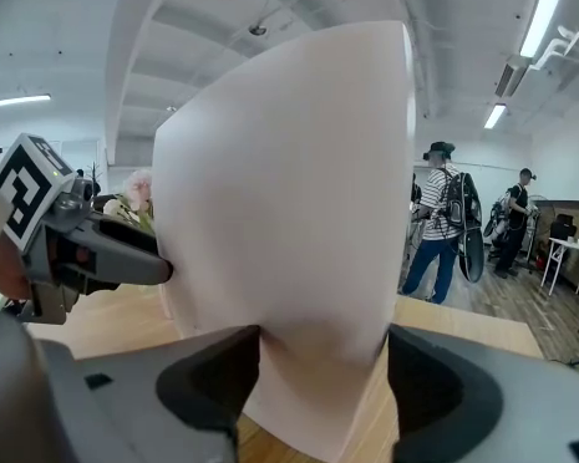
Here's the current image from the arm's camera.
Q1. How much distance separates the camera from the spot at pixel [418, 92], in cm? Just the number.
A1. 287.3

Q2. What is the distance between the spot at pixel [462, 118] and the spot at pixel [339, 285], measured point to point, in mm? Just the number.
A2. 5926

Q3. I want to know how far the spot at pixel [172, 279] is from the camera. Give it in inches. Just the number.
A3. 6.0

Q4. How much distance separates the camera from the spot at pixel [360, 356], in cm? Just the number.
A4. 6.4

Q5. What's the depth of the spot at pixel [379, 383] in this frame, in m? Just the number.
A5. 0.200

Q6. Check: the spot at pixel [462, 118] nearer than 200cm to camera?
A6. No

